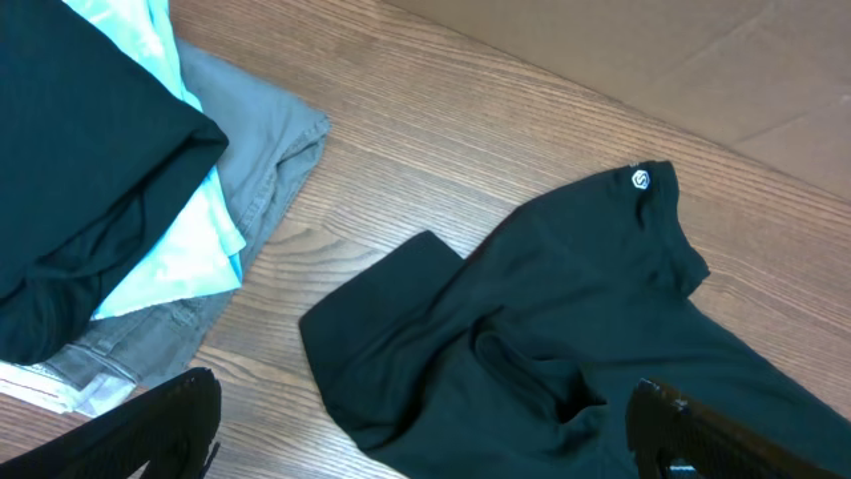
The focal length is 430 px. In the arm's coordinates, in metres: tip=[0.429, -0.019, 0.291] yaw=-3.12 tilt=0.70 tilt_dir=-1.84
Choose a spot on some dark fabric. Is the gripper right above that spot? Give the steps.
Dark fabric: pixel (483, 354)
Spot straight below the gripper: (345, 347)
Offset right in the picture: about 0.123 m
Offset up in the picture: about -0.006 m
Picture right, in the arm's axes = (cos(yaw), sin(yaw)) = (cos(-3.12), sin(-3.12)) = (-1.000, -0.022)
Picture up, in the arm's axes = (-sin(yaw), cos(yaw)) = (0.022, -1.000)
Move = offset right * picture right + offset up * picture up = 0.123 * (-1.000, -0.022) + (-0.006) * (0.022, -1.000) = (-0.123, 0.003) m
Goal = tip + move = (0.429, -0.019) + (-0.123, 0.003) = (0.306, -0.016) m
Length of the move = sqrt((-0.123)^2 + 0.003^2) = 0.123 m
Lined up (within 0.02 m)? 0.123 >= 0.02, so no
